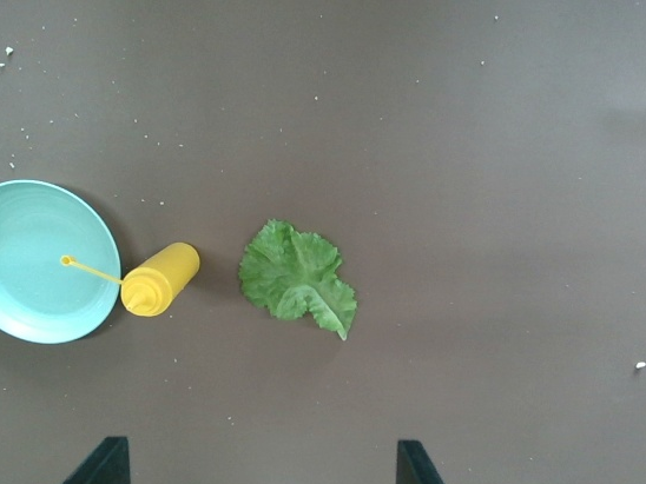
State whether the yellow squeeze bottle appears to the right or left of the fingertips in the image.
Left

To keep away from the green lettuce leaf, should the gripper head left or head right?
Left

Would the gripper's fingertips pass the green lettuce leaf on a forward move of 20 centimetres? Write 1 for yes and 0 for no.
0

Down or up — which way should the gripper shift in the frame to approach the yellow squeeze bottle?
Up

